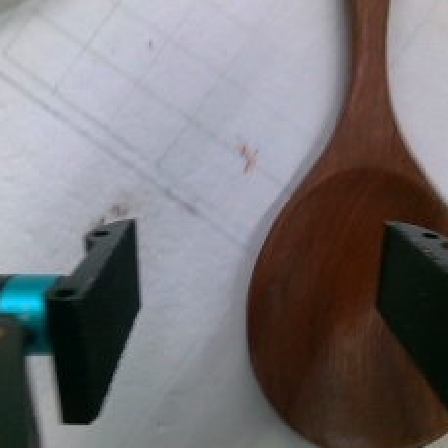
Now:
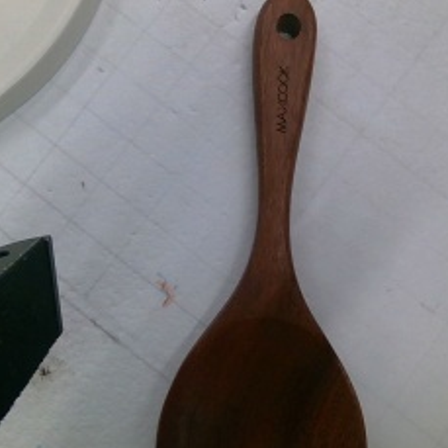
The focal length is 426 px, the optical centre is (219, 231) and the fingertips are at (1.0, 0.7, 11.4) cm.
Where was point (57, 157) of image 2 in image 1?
[121, 16]
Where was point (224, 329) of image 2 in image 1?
[318, 186]
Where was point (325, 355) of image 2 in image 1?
[434, 208]
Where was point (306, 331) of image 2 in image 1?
[412, 181]
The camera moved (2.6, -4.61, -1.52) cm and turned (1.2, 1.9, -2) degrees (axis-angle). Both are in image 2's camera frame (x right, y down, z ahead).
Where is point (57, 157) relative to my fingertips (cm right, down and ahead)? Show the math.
In image 1: (121, 16)
Lens distortion: small
Without the rotation = (121, 16) rotated by (-1.2, -1.9, 2) degrees = (115, 22)
Shift in y = 22 - 157 = -135 px
Pixels from centre = 22 - 231 = -209 px
Depth = (focal length * move down - pixels from centre * move ahead) / shift = (426 * (-4.61) - (-209) * (-1.52)) / (-135) = (-1963.86 - 317.68) / (-135) = -2281.54 / (-135) = 16.9 cm
Right of the camera = (x - centre x) * depth / focal length = (57 - 219) * 16.9 / 426 = -6.4 cm
Down from the camera = (y - centre y) * depth / focal length = (157 - 231) * 16.9 / 426 = -2.9 cm
From the fingertips = (right, down, depth) - fingertips = (-6.4, -2.9, 16.9) - (1.0, 0.7, 11.4) = (-7.4, -3.6, 5.5) cm
Is that point where the fingertips would close? no
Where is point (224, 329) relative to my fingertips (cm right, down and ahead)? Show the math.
In image 1: (318, 186)
Lens distortion: small
Without the rotation = (318, 186) rotated by (-1.2, -1.9, 2) degrees = (304, 198)
Shift in y = 198 - 329 = -131 px
Pixels from centre = 198 - 231 = -33 px
Depth = (focal length * move down - pixels from centre * move ahead) / shift = (426 * (-4.61) - (-33) * (-1.52)) / (-131) = (-1963.86 - 50.16) / (-131) = -2014.02 / (-131) = 15.4 cm
Right of the camera = (x - centre x) * depth / focal length = (224 - 219) * 15.4 / 426 = 0.2 cm
Down from the camera = (y - centre y) * depth / focal length = (329 - 231) * 15.4 / 426 = 3.5 cm
From the fingertips = (right, down, depth) - fingertips = (0.2, 3.5, 15.4) - (1.0, 0.7, 11.4) = (-0.8, 2.8, 4.0) cm
Is that point where the fingertips would close? no
